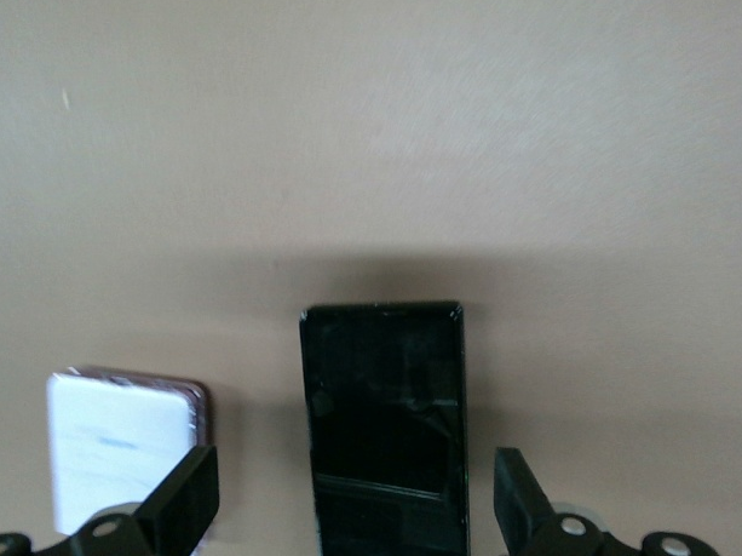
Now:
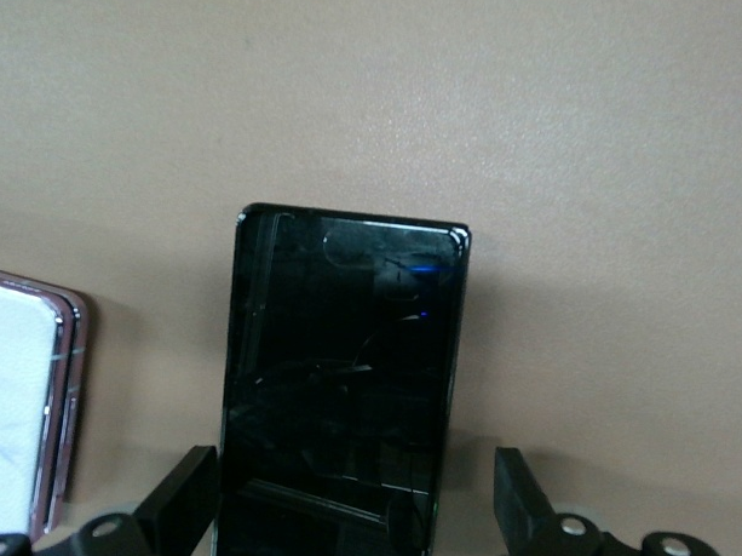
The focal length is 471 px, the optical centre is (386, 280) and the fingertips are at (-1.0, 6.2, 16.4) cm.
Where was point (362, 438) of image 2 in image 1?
[408, 446]
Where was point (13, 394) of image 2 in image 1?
[167, 458]
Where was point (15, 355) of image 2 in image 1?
[166, 433]
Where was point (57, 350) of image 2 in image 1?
[190, 425]
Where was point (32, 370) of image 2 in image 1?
[178, 441]
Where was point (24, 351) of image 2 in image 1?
[172, 430]
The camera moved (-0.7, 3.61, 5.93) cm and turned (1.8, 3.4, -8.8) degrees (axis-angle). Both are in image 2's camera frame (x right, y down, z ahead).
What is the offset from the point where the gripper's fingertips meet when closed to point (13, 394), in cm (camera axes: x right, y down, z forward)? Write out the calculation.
In image 1: (167, 458)
Lens distortion: small
Corrected for the turn = (167, 458) rotated by (-1.8, -3.4, 8.8) degrees = (102, 442)
Parallax in x = 102 - 13 = 89 px
Pixels from centre = 102 - 386 = -284 px
Depth = (focal length * move right - pixels from centre * move ahead) / parallax = (471 * (-0.7) - (-284) * 5.93) / 89 = (-329.7 - (-1684.12)) / 89 = 1354.42 / 89 = 15.2 cm
Right of the camera ≈ -12.2 cm
Down from the camera ≈ 3.7 cm
From the fingertips = (right, down, depth) - fingertips = (-12.2, 3.7, 15.2) - (-1.0, 6.2, 16.4) = (-11.2, -2.5, -1.2) cm
Would the fingertips close on that exact spot? no
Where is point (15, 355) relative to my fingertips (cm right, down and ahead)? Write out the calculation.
In image 1: (166, 433)
Lens distortion: small
Corrected for the turn = (166, 433) rotated by (-1.8, -3.4, 8.8) degrees = (105, 415)
Parallax in x = 105 - 15 = 90 px
Pixels from centre = 105 - 386 = -281 px
Depth = (focal length * move right - pixels from centre * move ahead) / parallax = (471 * (-0.7) - (-281) * 5.93) / 90 = (-329.7 - (-1666.33)) / 90 = 1336.63 / 90 = 14.9 cm
Right of the camera ≈ -11.9 cm
Down from the camera ≈ 2.4 cm
From the fingertips = (right, down, depth) - fingertips = (-11.9, 2.4, 14.9) - (-1.0, 6.2, 16.4) = (-10.9, -3.8, -1.5) cm
Would the fingertips close on that exact spot? no
